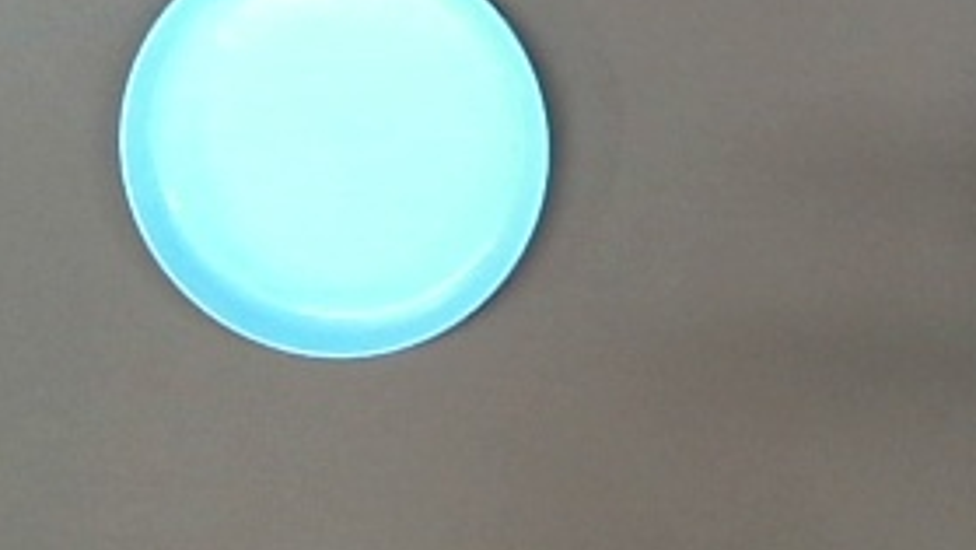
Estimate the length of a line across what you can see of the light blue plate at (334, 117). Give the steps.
Real span ≈ 18.5 cm
Opposite edges: (120, 145), (547, 145)
Apparent span = 547 − 120 = 427 px
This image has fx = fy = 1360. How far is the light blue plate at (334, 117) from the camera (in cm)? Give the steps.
Depth = focal length × real span / apparent span = 1360 × 18.5 / 427 = 58.9 cm
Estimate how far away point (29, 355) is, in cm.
61.9
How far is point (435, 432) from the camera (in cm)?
62.9
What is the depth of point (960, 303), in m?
0.626
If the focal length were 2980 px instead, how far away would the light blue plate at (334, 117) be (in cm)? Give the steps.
Depth = focal length × real span / apparent span = 2980 × 18.5 / 427 = 129.1 cm
